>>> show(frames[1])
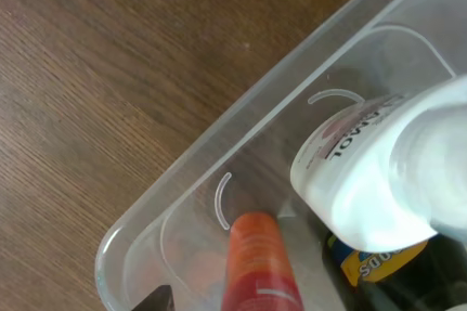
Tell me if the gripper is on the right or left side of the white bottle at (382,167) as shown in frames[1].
left

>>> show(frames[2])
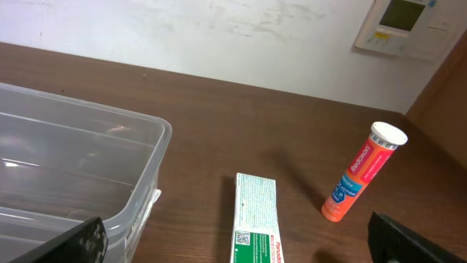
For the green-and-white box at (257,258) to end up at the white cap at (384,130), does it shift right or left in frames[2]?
right

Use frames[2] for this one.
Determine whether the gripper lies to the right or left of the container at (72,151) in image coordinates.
right

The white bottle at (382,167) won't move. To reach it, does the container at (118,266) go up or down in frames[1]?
up

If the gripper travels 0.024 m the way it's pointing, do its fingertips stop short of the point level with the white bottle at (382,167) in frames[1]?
No.

